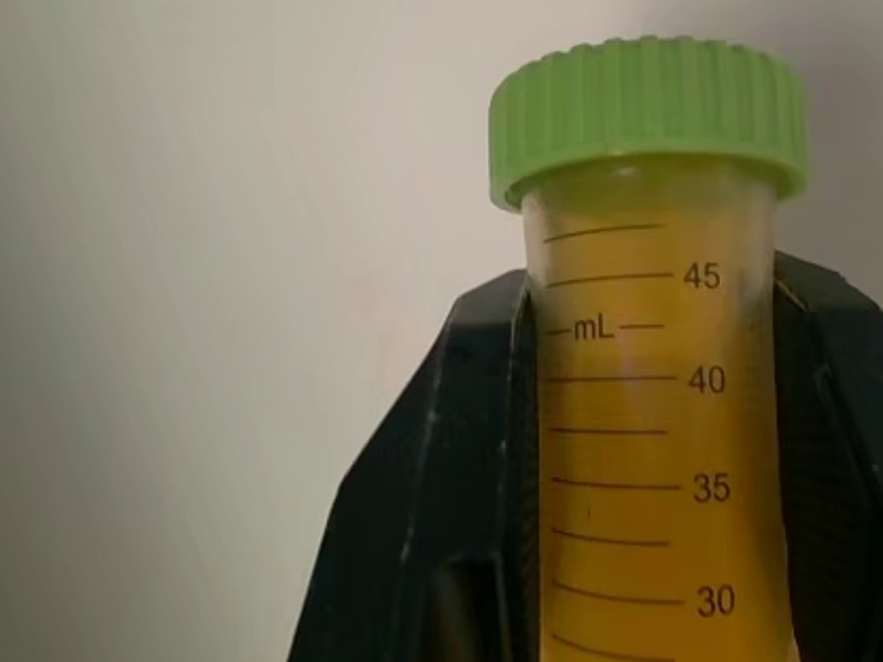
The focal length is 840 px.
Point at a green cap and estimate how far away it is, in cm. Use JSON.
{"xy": [618, 98], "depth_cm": 8.0}
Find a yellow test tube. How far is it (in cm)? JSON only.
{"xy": [646, 155], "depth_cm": 8.0}
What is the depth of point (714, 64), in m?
0.081
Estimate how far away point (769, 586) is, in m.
0.080
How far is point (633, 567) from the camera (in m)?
0.079
